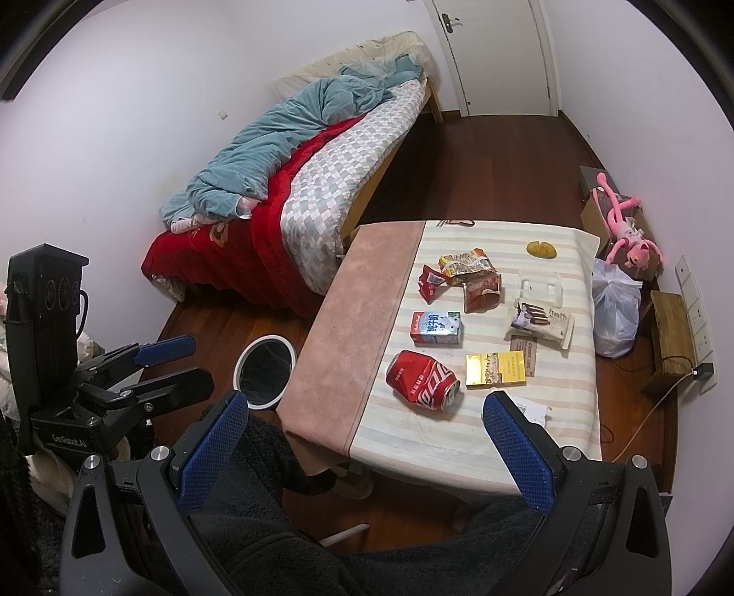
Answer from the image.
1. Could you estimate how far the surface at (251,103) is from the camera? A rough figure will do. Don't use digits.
One hundred ninety-nine centimetres
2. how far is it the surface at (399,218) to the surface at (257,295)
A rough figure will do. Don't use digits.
Eighty-one centimetres
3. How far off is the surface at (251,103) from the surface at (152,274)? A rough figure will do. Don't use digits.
One hundred eighty-two centimetres
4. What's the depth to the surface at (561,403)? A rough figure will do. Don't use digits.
Thirty-six centimetres
